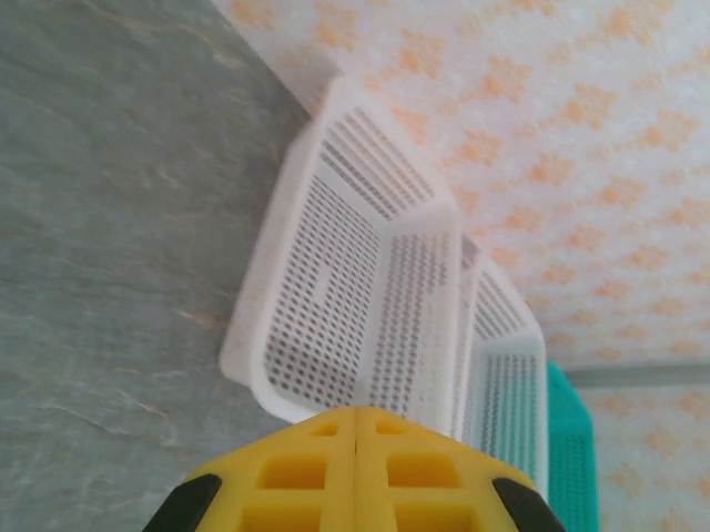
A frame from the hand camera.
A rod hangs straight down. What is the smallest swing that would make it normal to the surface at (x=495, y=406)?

about 77 deg

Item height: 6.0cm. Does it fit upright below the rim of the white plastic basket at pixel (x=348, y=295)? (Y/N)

Y

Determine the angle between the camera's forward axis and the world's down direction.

about 52 deg

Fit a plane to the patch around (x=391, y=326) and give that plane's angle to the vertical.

about 14 deg

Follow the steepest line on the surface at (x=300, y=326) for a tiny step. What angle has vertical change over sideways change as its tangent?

about 1 deg

